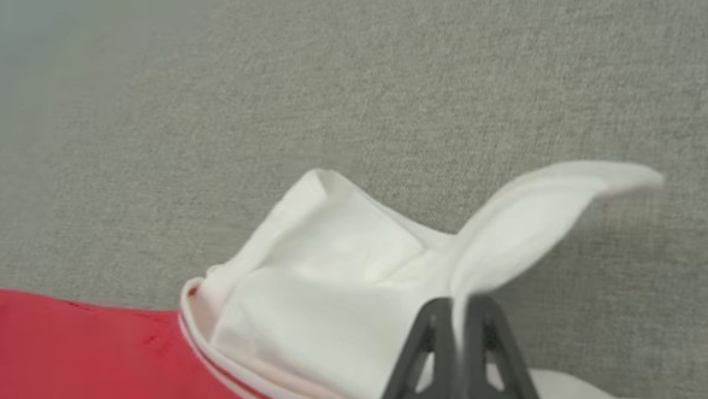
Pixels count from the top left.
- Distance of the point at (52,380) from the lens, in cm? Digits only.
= 23.4
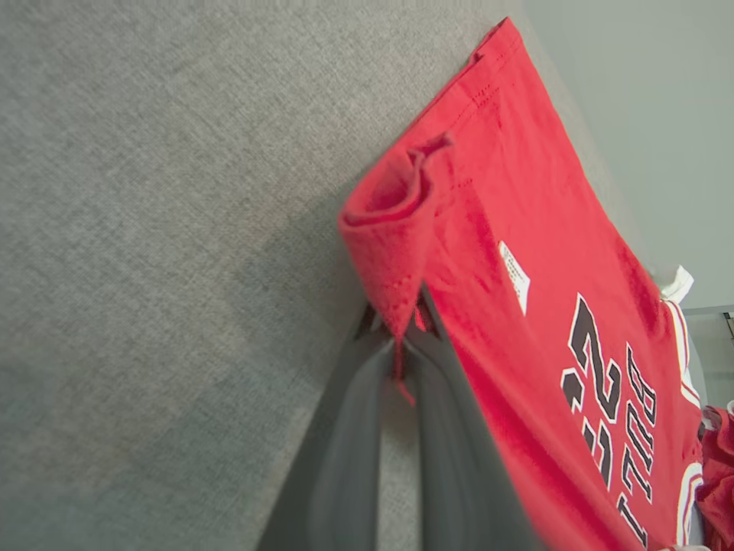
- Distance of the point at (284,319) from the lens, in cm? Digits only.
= 12.1
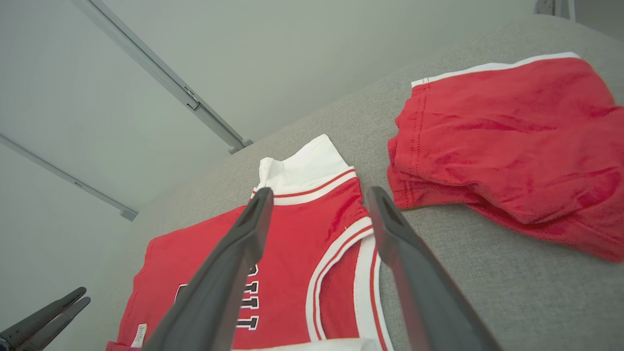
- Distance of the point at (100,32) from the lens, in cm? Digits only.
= 57.6
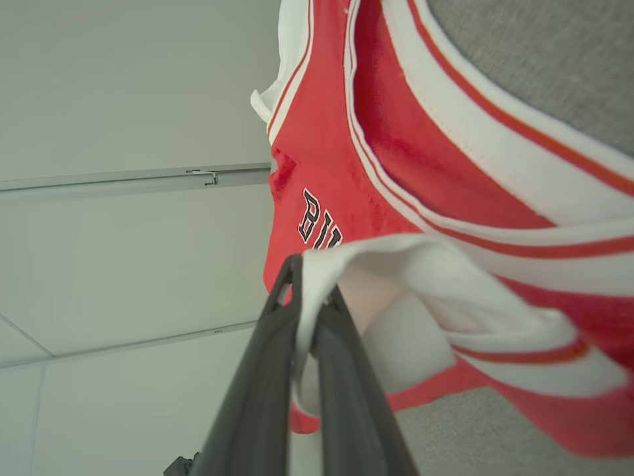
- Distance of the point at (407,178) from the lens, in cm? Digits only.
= 14.1
